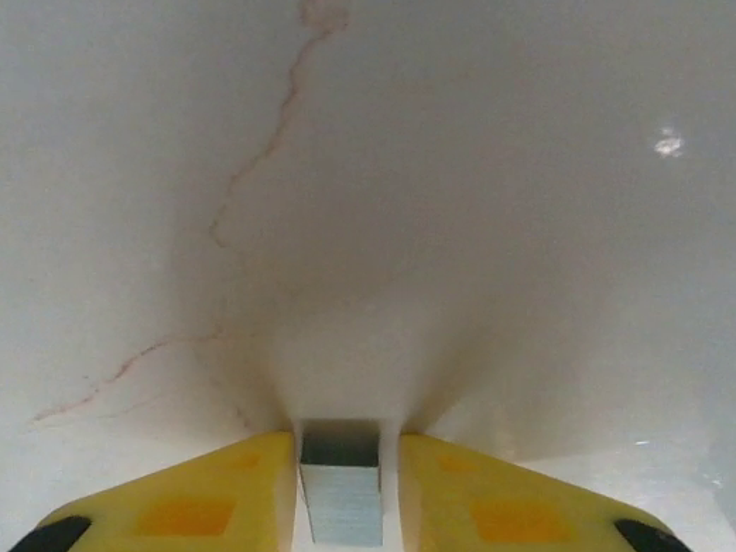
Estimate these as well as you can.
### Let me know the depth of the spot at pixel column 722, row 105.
5.3 cm

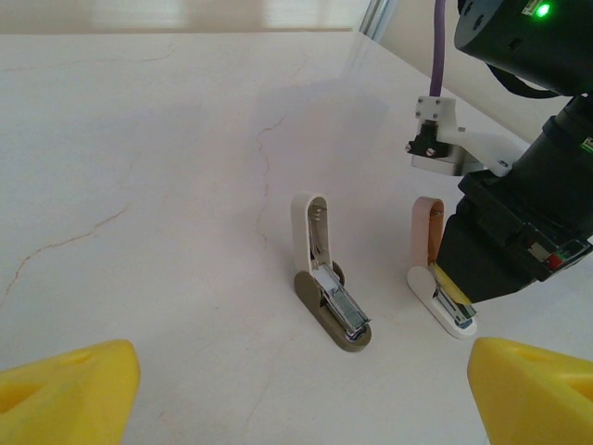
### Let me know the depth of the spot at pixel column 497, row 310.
31.8 cm

